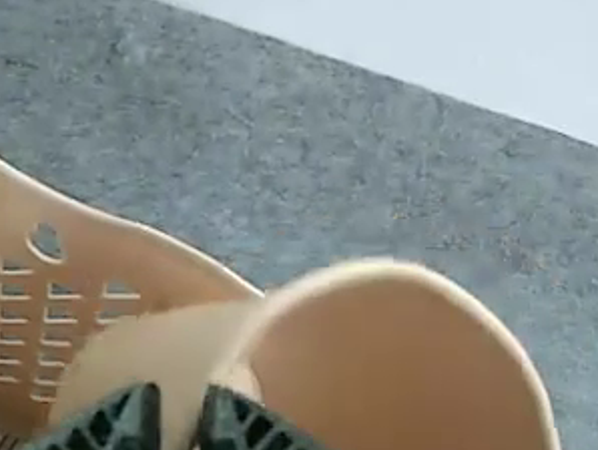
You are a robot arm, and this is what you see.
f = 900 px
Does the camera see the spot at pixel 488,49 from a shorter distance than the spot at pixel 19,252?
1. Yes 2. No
2
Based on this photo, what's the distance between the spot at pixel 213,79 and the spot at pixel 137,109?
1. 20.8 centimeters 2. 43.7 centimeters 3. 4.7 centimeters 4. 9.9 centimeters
3
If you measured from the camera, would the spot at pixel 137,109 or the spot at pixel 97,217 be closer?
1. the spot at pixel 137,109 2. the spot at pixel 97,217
2
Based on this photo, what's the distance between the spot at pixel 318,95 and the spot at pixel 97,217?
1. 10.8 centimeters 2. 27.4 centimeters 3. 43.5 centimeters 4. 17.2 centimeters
2
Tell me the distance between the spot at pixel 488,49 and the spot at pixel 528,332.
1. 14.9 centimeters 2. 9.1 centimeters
1
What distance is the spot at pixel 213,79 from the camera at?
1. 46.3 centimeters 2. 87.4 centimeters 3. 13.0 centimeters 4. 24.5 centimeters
1
